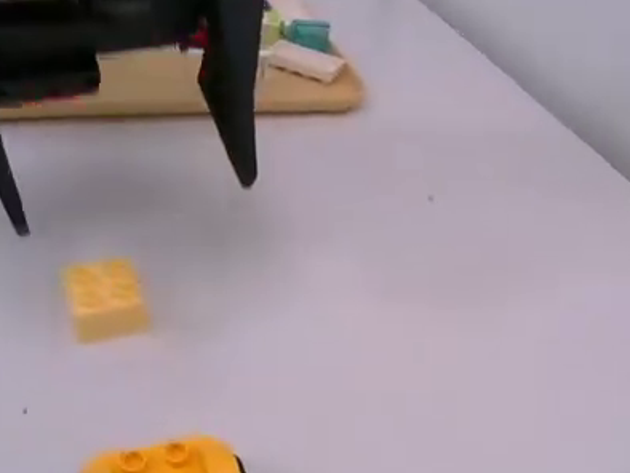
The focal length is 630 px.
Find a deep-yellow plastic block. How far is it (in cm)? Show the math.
Location: (103, 291)
Endpoints: (98, 263), (114, 336)
Size in the image = √((114 - 98)² + (336 - 263)²) = 75 px
Physical size ≈ 3.8 cm
Distance from the camera = focal length · physical size / size in the image = 630 · 3.8 / 75 = 31.9 cm
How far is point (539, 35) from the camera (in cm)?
59.8
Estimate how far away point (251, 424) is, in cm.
27.6
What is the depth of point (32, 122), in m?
0.433
